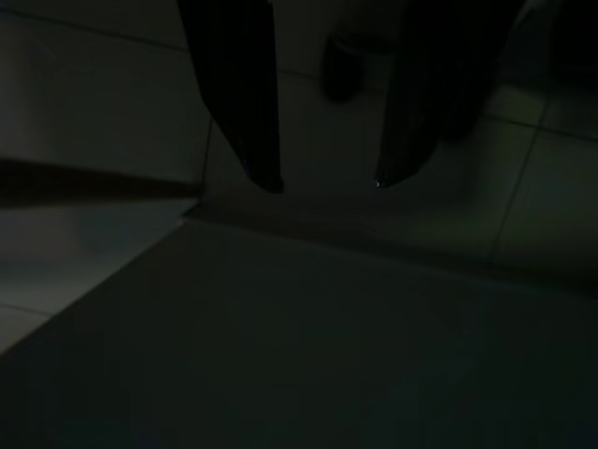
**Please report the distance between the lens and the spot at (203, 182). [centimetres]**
70.8

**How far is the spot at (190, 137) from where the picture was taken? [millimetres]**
692

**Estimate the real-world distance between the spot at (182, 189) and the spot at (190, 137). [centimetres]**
9.9

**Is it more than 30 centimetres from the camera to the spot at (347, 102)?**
yes

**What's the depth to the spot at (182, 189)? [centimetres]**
69.5

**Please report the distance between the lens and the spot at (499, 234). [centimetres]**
69.5

